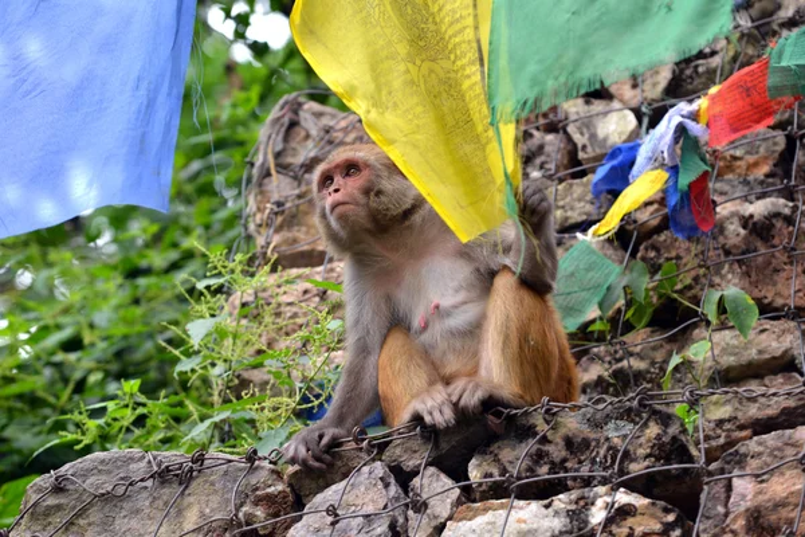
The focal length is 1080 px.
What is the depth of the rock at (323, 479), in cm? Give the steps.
Edge pixels: (293, 493), (360, 448)
Physical size ≈ 31.0 cm
Size in the image = √((360 − 293)² + (493 − 448)²) = 81 px
Depth = focal length × physical size ÷ size in the image = 1080 × 31.0 ÷ 81 = 413.3 cm
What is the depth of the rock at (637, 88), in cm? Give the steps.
Edge pixels: (608, 90), (674, 66)
Physical size ≈ 41.7 cm
Size in the image = √((674 − 608)² + (90 − 66)²) = 70 px
Depth = focal length × physical size ÷ size in the image = 1080 × 41.7 ÷ 70 = 643.4 cm
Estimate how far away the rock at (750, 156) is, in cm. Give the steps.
Edge pixels: (714, 154), (783, 149)
Physical size ≈ 37.5 cm
Size in the image = √((783 − 714)² + (154 − 149)²) = 69 px
Depth = focal length × physical size ÷ size in the image = 1080 × 37.5 ÷ 69 = 587.0 cm
